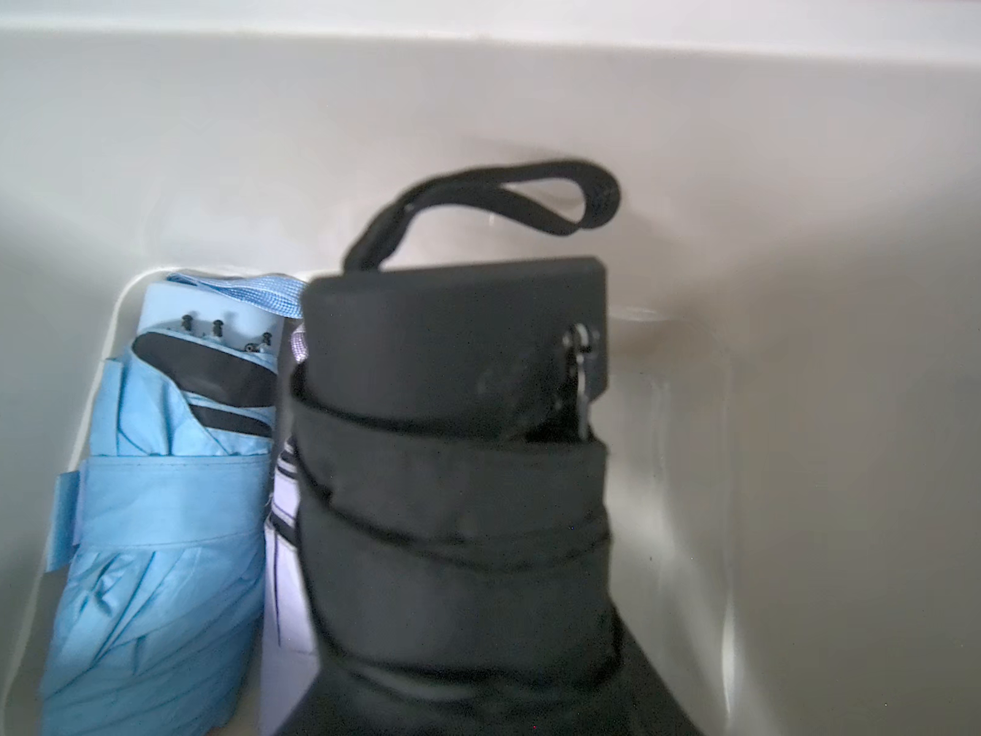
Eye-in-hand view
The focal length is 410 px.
### If we only count the gripper's forward direction, how far is the umbrella seen at (160, 504) from the fingertips?
4.8 centimetres.

### Is the umbrella seen at (160, 504) further left than the gripper is? Write 1 for yes and 0 for no.
1

